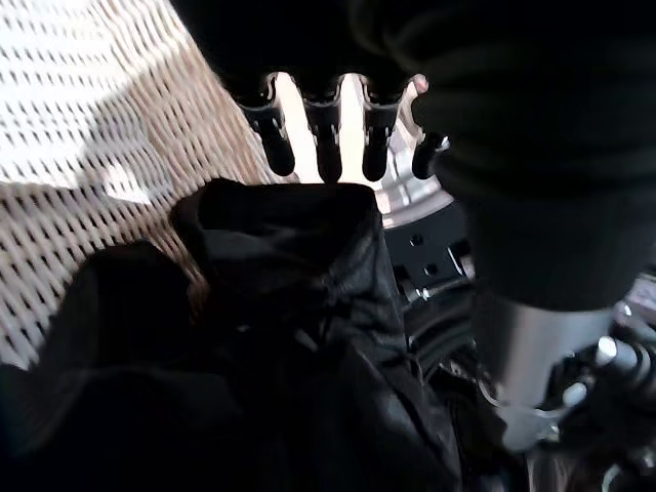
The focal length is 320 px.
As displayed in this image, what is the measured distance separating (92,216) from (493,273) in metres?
0.214

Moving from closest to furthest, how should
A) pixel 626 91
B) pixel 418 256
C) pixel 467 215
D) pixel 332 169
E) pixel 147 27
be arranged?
pixel 626 91 < pixel 467 215 < pixel 332 169 < pixel 147 27 < pixel 418 256

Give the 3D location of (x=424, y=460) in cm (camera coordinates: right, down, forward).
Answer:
(4.1, 8.9, 14.7)

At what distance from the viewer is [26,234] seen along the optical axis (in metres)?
0.162

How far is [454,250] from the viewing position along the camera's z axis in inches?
12.94

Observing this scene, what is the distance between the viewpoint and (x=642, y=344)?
0.195 m

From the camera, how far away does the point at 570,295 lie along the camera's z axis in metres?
0.076

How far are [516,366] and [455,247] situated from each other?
228mm

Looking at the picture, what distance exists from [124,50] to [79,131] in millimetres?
77

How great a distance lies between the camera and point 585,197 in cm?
5.7

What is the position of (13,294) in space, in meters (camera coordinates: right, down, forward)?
(-0.156, 0.015, 0.155)

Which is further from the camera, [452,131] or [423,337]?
[423,337]

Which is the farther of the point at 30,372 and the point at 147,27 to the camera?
the point at 147,27

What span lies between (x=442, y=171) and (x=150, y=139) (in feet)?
0.751

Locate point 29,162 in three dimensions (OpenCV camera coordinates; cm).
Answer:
(-15.9, -5.3, 16.6)

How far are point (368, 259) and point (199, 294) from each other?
10.6 centimetres

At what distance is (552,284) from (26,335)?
0.220 meters

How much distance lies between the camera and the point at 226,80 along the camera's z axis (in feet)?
0.289

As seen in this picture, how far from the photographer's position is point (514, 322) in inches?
3.77

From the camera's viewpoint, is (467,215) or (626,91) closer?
(626,91)

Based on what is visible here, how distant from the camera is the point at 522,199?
62 mm

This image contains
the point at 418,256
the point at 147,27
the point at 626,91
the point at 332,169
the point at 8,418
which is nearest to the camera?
the point at 626,91

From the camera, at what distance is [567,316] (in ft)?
0.290
